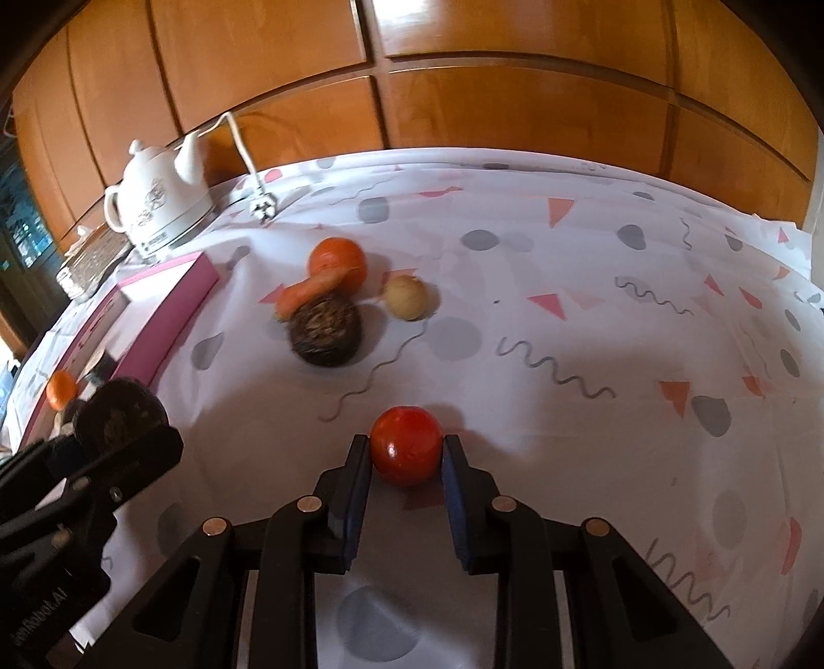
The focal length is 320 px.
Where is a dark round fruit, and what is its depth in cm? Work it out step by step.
Pixel: (324, 331)
Endpoints: (292, 348), (359, 317)
Size in pixels = sqrt((359 - 292)^2 + (348 - 317)^2) = 74 px
True size ≈ 3.9 cm
Depth = focal length * true size / size in pixels = 320 * 3.9 / 74 = 16.9 cm
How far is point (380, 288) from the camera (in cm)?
20.4
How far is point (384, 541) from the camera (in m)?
0.105
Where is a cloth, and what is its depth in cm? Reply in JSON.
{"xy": [619, 349], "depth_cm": 14.9}
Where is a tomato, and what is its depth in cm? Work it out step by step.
Pixel: (405, 440)
Endpoints: (406, 406), (406, 486)
Size in pixels = 486 - 406 = 80 px
True size ≈ 3.0 cm
Depth = focal length * true size / size in pixels = 320 * 3.0 / 80 = 12.0 cm
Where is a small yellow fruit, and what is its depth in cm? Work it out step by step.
Pixel: (405, 294)
Endpoints: (383, 297), (427, 297)
Size in pixels = 427 - 383 = 44 px
True size ≈ 2.4 cm
Depth = focal length * true size / size in pixels = 320 * 2.4 / 44 = 17.5 cm
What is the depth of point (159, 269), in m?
0.243
